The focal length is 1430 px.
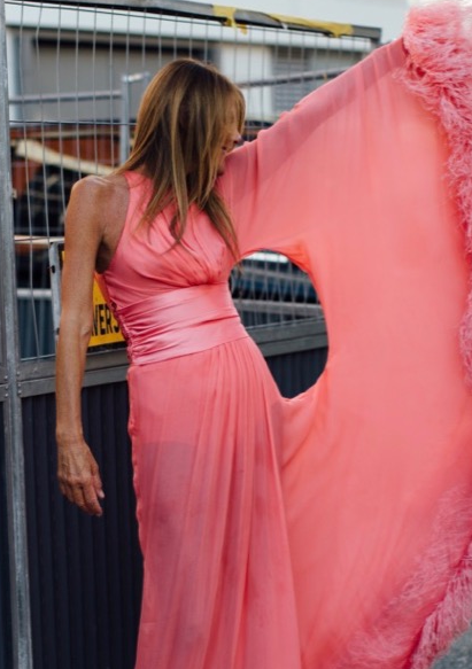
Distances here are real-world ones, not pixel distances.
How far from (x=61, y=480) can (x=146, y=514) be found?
0.81ft

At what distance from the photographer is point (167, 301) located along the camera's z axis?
3.55 m

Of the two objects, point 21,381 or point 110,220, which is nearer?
point 110,220

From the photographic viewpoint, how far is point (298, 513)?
369cm

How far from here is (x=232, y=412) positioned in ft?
11.6

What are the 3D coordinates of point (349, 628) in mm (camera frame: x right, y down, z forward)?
(291, 750, 3617)

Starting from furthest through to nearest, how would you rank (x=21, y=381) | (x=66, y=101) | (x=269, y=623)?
(x=66, y=101) > (x=21, y=381) > (x=269, y=623)

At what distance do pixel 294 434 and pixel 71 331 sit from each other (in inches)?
26.4

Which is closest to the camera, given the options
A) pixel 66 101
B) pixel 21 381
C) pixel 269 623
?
pixel 269 623

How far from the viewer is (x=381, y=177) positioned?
3742 mm

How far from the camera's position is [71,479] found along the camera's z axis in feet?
11.3

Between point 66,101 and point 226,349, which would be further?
point 66,101

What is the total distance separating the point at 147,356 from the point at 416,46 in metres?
1.04

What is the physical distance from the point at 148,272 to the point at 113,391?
1.10m

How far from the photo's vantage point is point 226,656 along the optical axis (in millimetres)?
3476

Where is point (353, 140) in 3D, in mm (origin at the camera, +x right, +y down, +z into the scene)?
(305, -506, 3763)

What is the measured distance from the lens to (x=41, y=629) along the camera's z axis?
4.21 metres

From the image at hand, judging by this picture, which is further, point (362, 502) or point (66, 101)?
point (66, 101)

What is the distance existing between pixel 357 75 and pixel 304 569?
130 cm

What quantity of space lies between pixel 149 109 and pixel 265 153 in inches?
14.1

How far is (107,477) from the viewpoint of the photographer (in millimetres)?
4494

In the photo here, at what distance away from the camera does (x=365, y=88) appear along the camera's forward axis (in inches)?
148

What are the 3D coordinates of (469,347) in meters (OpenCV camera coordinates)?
(0.58, 0.03, 3.57)
